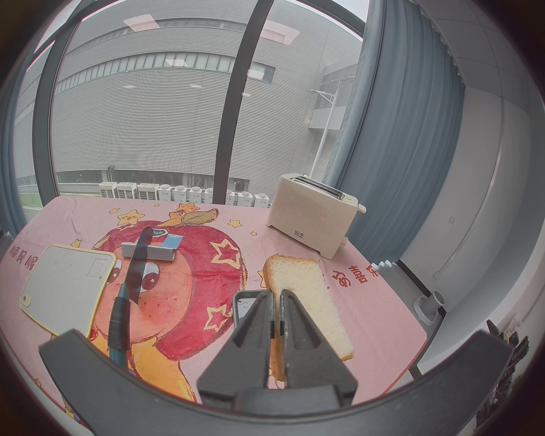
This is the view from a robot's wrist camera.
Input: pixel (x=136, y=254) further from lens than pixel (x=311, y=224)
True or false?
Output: false
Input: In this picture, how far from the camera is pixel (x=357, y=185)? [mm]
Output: 729 millimeters
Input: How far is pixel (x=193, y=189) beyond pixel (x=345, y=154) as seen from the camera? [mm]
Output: 104 millimeters
